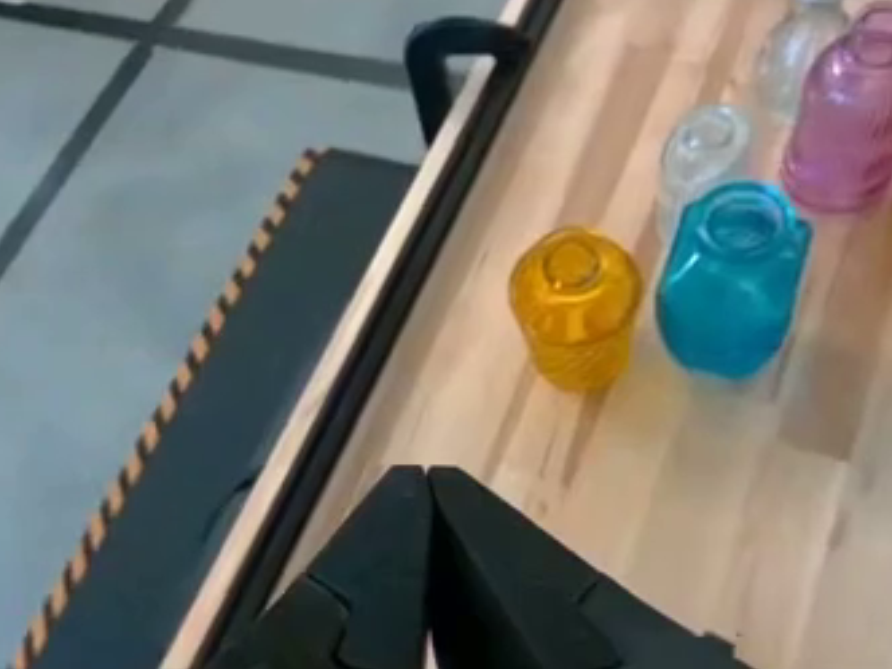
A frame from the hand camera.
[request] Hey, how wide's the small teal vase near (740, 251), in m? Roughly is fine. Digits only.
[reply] 0.06
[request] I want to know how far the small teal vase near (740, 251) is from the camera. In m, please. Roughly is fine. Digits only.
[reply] 0.42
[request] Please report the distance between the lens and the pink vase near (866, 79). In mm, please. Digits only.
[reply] 473
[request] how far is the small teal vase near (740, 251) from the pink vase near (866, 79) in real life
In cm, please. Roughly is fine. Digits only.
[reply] 15
